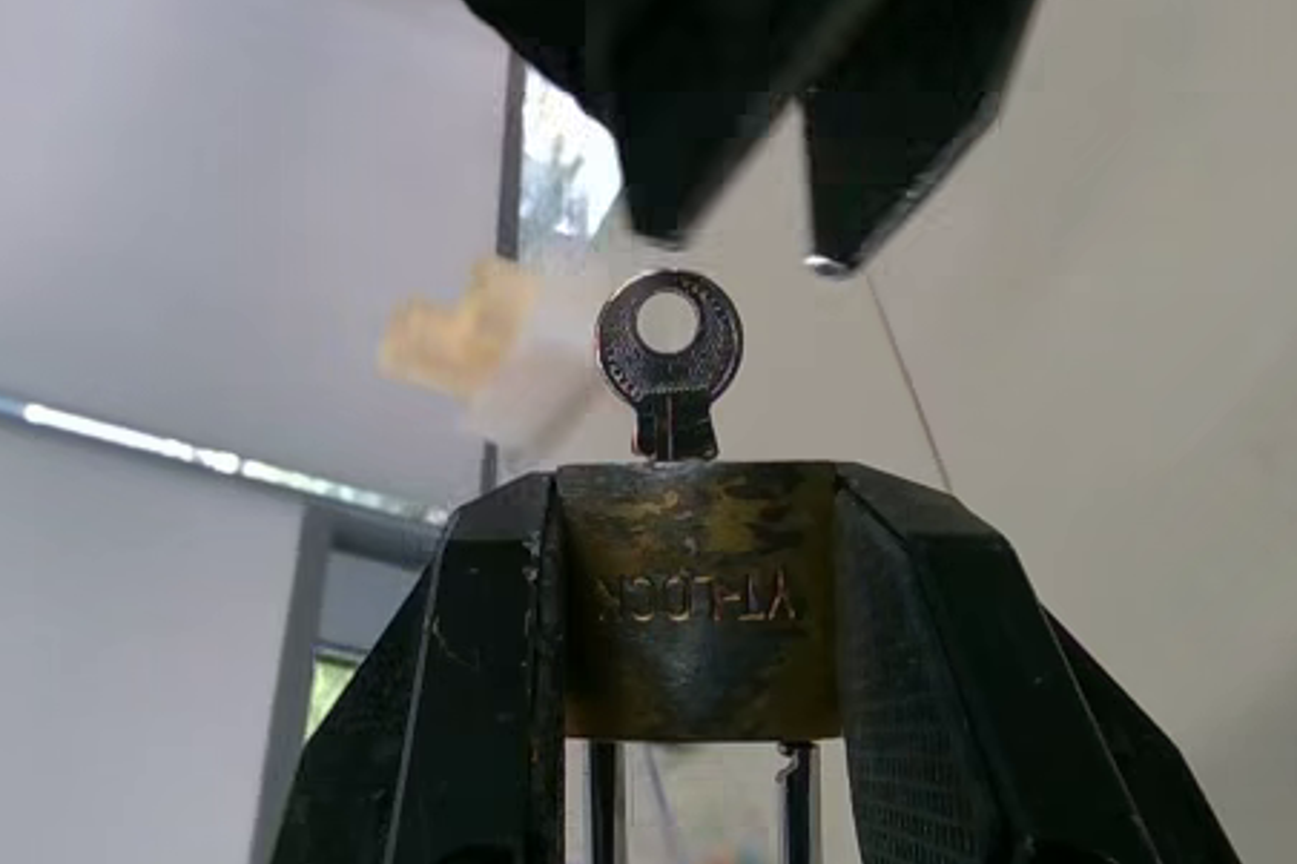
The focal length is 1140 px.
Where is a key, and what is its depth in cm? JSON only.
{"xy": [667, 354], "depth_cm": 11.2}
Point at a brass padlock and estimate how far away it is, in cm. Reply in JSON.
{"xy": [695, 635], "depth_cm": 9.3}
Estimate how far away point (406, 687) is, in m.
0.070
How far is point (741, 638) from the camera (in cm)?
9.3
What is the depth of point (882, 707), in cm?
8.0
